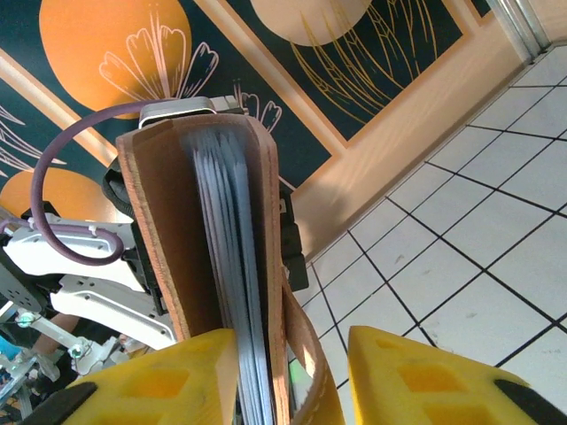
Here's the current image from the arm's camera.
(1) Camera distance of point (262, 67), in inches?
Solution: About 26.6 in from the camera.
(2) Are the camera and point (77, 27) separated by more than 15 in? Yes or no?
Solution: Yes
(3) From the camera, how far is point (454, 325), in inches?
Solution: I'd estimate 15.2 in.
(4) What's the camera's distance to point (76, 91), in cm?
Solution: Maybe 65.0 cm.
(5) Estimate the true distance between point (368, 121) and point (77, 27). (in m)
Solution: 0.575 m or so.
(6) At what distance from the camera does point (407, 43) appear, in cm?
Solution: Depth: 68.7 cm.
